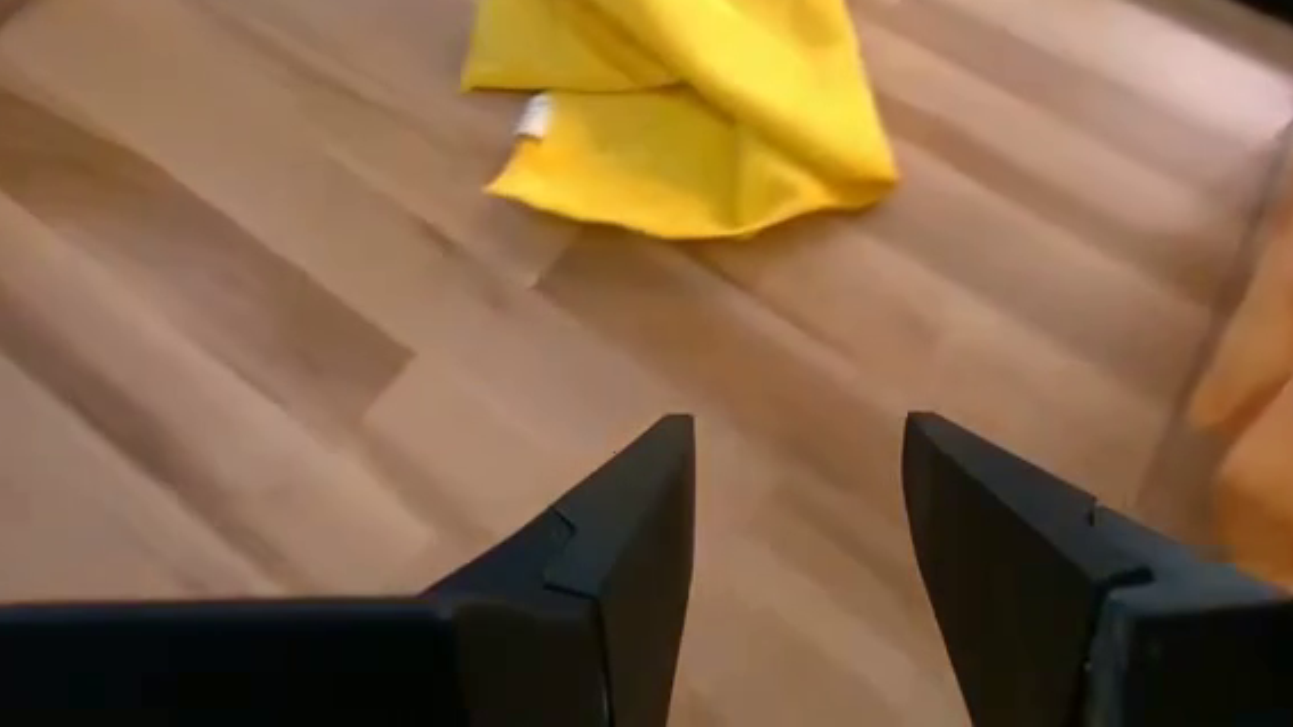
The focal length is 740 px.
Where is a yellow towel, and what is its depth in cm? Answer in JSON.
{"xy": [662, 10], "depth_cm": 28.3}
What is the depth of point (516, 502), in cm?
25.8
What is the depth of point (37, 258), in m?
0.29
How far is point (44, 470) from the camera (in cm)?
26.4
